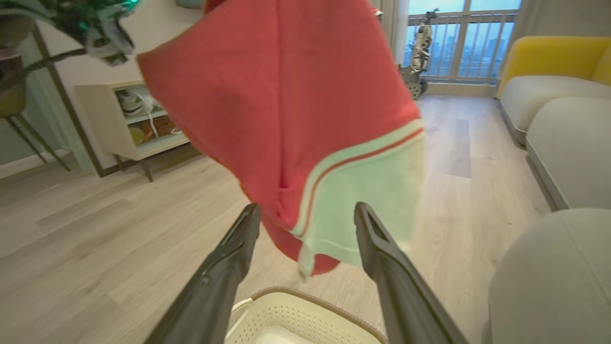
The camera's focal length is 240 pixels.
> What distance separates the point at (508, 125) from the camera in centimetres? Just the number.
193.3
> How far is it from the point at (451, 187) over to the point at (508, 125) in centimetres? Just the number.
134.4
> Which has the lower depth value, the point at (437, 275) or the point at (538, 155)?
point at (437, 275)
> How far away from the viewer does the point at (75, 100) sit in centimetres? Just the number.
123.0
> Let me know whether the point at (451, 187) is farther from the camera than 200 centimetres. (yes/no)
no
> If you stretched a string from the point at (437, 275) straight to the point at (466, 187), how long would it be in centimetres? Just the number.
61.0
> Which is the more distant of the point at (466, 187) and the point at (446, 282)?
point at (466, 187)
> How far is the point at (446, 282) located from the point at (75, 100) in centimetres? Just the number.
184.6
